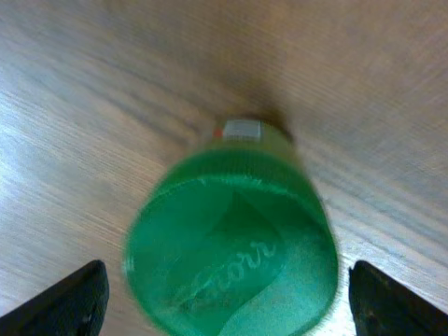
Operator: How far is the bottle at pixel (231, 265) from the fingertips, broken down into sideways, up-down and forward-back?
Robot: Should be 0.002 meters to the right, 0.011 meters up and 0.006 meters back.
